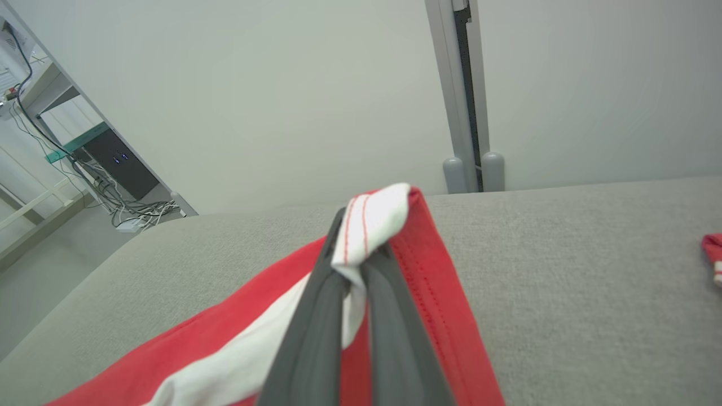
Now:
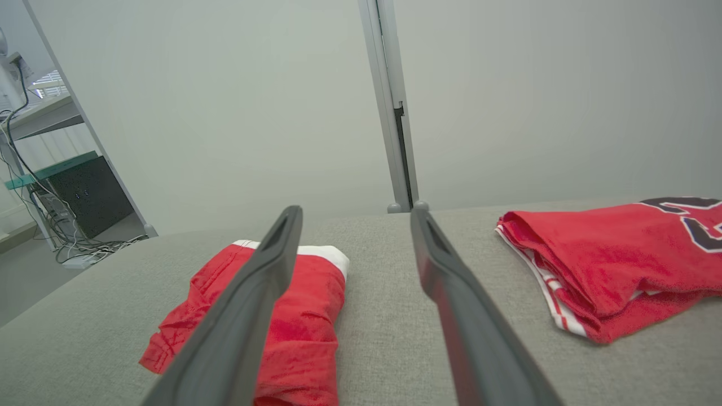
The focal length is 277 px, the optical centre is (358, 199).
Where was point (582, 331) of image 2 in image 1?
out of view
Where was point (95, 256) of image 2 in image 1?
[142, 219]
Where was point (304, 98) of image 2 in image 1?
[313, 16]
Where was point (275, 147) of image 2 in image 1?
[286, 94]
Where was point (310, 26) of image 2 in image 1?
out of view
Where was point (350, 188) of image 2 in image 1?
[389, 141]
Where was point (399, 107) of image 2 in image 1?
[463, 9]
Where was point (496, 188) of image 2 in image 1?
[616, 131]
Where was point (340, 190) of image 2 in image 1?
[377, 145]
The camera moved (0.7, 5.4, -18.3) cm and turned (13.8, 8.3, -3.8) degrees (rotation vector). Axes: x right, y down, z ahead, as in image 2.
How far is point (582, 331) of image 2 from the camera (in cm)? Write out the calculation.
In image 1: out of view, so can't triangulate
Estimated depth: about 19.5 cm
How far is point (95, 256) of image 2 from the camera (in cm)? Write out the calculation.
In image 1: (142, 219)
Lens distortion: too large to triangulate
Estimated depth: about 146.7 cm
